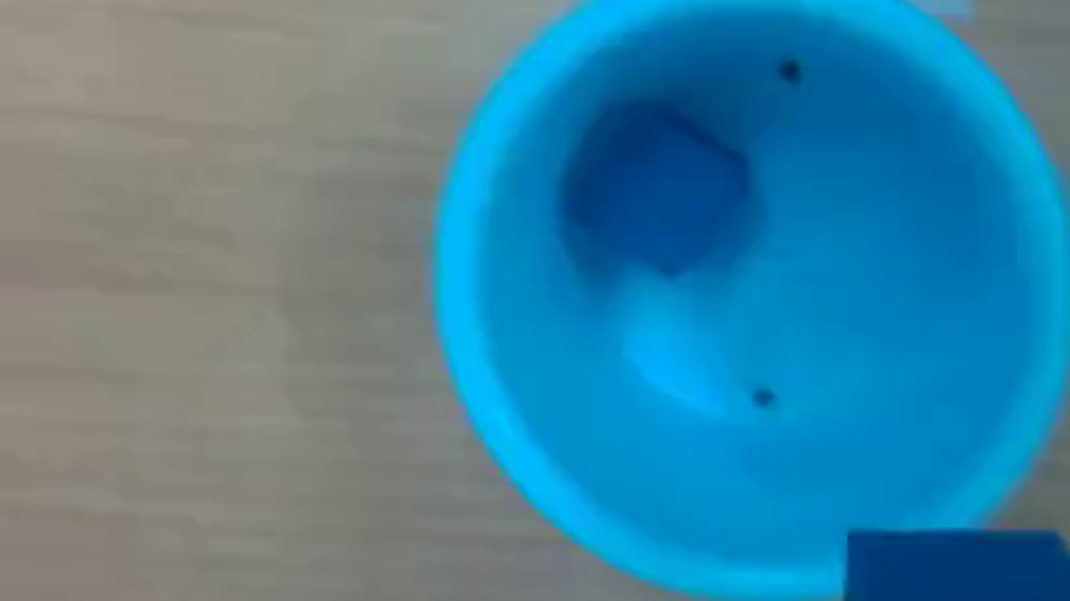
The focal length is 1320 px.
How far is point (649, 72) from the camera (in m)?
0.25
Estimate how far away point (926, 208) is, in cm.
26.6
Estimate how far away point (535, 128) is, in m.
0.21
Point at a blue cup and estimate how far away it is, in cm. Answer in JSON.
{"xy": [757, 277], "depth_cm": 27.4}
